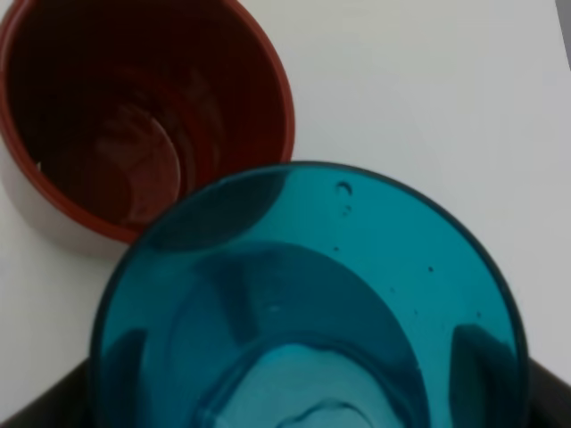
What's the camera's distance to the point at (398,334)? Answer in a sentence.
Its depth is about 14.1 cm.
Is the gap between the camera and the point at (101,406) smaller than 5 cm?
No.
Depth estimate for the point at (10,201), please. Answer in a sentence.
It's about 20.3 cm away.
Is the point at (294,306) or is the point at (77,304) the farther one from the camera? Tell me briefly.
Looks like the point at (77,304).
